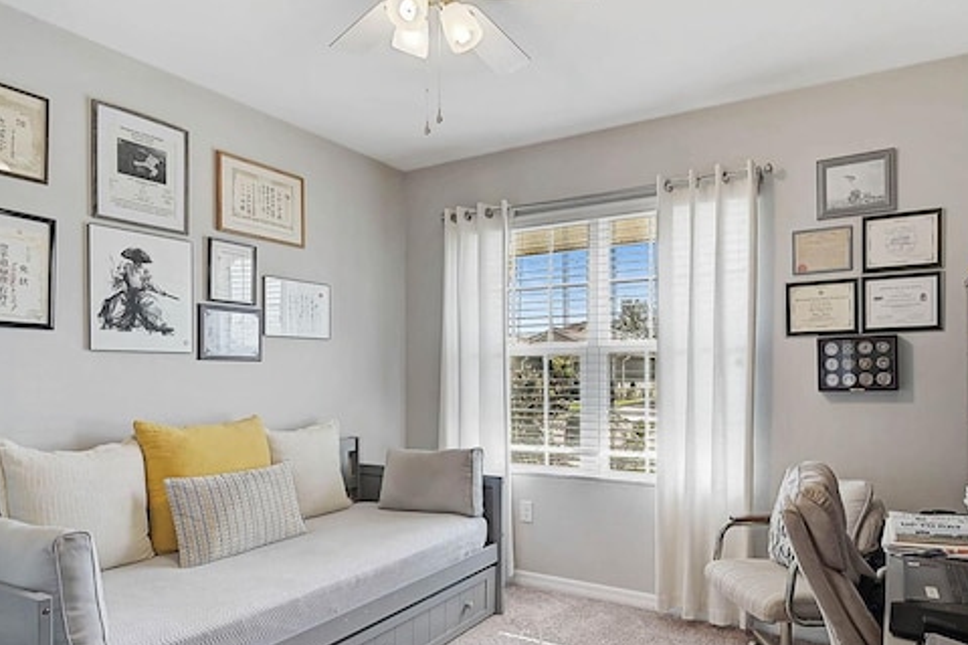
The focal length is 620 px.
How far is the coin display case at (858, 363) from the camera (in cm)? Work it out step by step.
Edge pixels: (817, 363), (898, 363)
Real span ≈ 37.1 cm
Span in pixels = 898 − 817 = 81 px
Depth = focal length × real span ÷ span in pixels = 620 × 37.1 ÷ 81 = 284.0 cm
